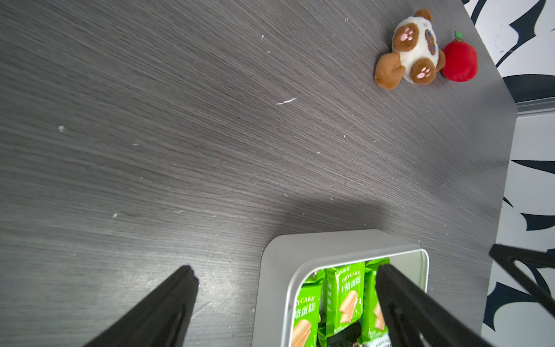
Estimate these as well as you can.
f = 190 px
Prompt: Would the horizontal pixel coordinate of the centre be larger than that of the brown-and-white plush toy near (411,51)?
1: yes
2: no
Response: 2

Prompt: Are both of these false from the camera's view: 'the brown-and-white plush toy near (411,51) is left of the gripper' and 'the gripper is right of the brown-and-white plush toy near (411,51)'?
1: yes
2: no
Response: 1

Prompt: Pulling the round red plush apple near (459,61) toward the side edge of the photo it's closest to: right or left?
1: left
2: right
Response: 2

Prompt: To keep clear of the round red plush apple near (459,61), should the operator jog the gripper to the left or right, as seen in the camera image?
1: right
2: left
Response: 2

